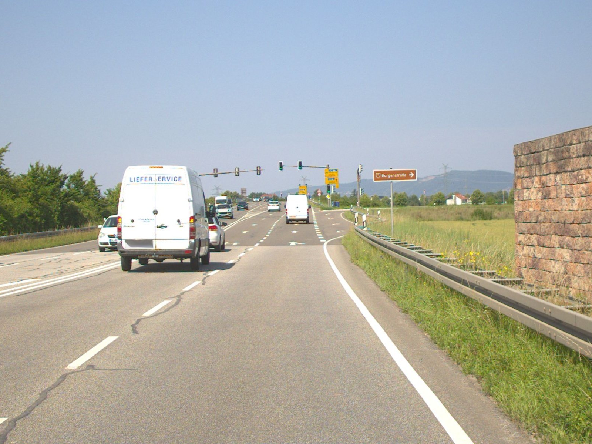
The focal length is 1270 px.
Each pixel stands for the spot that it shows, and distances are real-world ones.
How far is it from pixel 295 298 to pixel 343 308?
7.37ft

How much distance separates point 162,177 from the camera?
99.9ft

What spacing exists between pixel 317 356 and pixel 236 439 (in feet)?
15.9

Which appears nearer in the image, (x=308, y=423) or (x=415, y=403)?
(x=308, y=423)

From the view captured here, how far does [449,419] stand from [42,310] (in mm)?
11300

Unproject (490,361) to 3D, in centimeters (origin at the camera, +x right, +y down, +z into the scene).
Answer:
(180, 128, 1172)

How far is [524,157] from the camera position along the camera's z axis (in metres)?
17.9

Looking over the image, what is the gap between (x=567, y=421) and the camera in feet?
27.2

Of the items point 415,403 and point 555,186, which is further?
point 555,186

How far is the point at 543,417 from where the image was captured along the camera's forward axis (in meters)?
8.94

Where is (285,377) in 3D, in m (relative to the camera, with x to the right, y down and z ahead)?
(-0.09, 1.41, 11.59)

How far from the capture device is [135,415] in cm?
956

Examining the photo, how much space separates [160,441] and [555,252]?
29.8ft

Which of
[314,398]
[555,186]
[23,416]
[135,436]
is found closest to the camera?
[135,436]

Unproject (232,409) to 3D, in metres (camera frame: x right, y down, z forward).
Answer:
(-0.48, 1.42, 9.67)

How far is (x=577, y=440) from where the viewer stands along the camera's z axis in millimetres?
8287

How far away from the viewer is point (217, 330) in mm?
16006

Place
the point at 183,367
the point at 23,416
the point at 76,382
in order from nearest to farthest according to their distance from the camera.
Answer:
1. the point at 23,416
2. the point at 76,382
3. the point at 183,367

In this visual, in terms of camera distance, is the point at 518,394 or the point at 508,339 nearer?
the point at 518,394

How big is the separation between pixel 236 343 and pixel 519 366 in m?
4.24

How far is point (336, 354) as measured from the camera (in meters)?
13.4

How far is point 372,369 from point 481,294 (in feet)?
8.13

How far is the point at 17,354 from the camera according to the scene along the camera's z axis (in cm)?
1343
